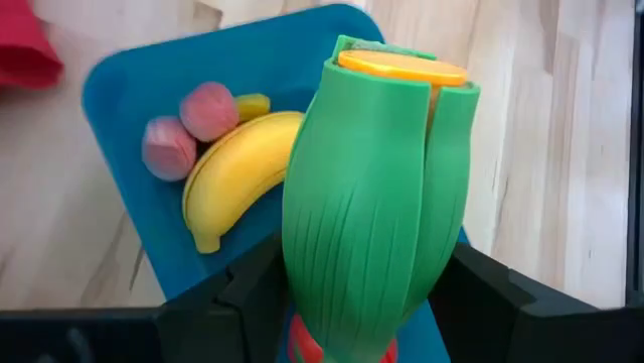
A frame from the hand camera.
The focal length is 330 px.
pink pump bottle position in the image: pink pump bottle not found
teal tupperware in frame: yes
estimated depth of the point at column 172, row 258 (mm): 158
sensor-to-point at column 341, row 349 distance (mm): 93
